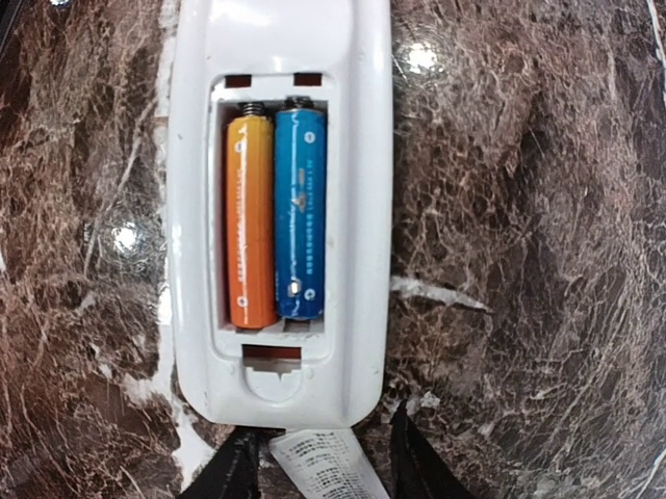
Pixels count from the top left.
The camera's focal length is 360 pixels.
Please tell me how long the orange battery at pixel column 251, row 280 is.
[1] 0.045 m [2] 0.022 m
[1]
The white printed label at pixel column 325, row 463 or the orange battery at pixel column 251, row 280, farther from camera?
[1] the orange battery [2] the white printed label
[2]
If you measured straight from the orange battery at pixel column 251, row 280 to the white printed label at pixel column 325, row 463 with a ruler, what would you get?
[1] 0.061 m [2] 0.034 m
[1]
